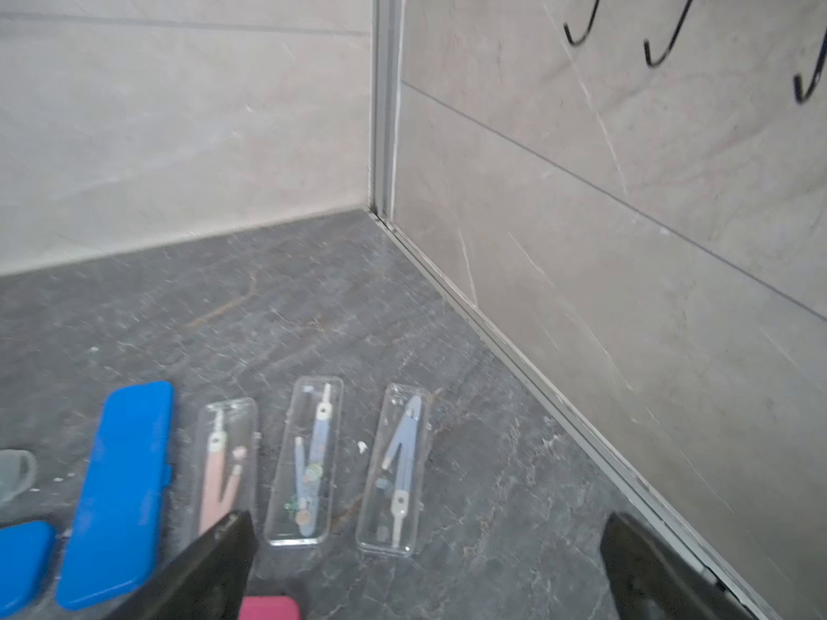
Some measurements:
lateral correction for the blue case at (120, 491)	left
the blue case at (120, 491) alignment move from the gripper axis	left: 9.0 inches, down: 5.0 inches
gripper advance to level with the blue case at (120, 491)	4.6 inches
